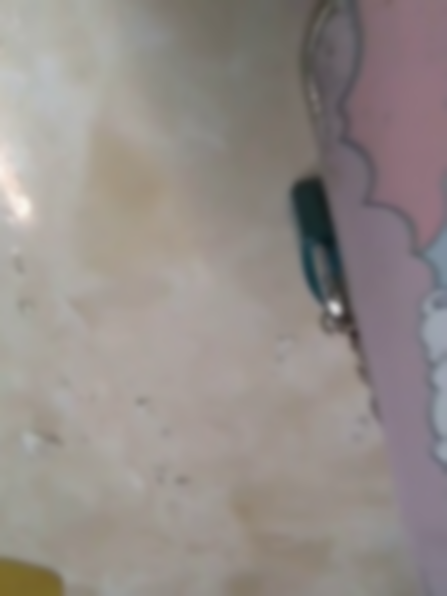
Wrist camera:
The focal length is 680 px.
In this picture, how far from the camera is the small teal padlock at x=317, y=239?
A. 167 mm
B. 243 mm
A.
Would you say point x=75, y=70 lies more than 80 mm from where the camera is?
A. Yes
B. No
A.
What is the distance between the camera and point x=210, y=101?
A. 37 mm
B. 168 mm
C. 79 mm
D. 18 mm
B.
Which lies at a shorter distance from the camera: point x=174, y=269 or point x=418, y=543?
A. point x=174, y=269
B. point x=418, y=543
B.
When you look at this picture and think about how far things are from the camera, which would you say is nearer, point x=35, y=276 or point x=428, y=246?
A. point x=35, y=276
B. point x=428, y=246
B.
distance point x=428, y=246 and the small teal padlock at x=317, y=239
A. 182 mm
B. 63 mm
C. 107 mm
B.
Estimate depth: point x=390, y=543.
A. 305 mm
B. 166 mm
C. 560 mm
A.
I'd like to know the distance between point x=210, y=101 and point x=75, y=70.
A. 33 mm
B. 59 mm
A.
